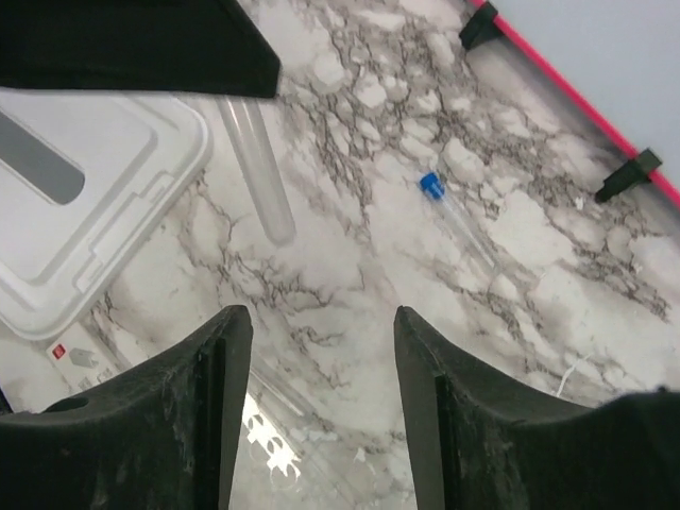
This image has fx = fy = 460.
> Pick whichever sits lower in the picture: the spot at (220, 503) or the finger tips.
The spot at (220, 503) is lower in the picture.
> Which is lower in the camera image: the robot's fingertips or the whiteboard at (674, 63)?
The robot's fingertips are lower in the camera image.
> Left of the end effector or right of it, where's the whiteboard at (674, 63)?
Pretty sure it's right.
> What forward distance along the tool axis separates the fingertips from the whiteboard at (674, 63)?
175 millimetres more.
